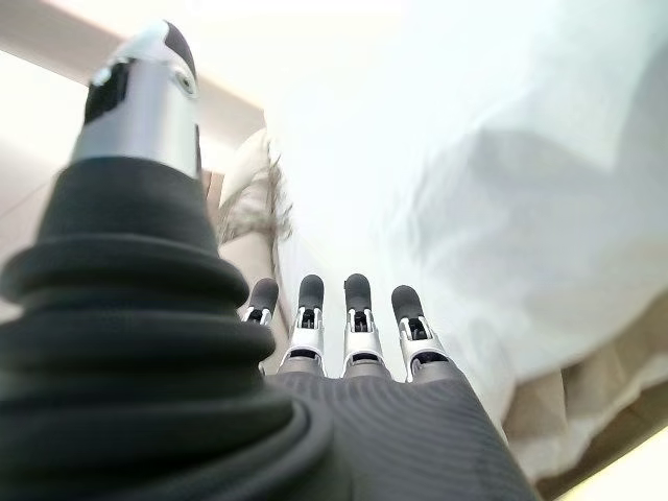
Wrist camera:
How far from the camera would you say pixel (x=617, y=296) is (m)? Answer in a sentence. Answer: Its depth is about 0.28 m.
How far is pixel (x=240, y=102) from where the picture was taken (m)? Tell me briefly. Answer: Depth: 2.56 m.
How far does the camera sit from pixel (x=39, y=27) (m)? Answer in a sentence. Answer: It's 2.21 m away.
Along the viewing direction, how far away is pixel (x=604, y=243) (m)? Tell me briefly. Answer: 0.28 m.
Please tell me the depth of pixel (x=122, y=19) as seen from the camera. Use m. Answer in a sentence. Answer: It's roughly 2.39 m from the lens.
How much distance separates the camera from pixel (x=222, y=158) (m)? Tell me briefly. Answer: Roughly 2.46 m.
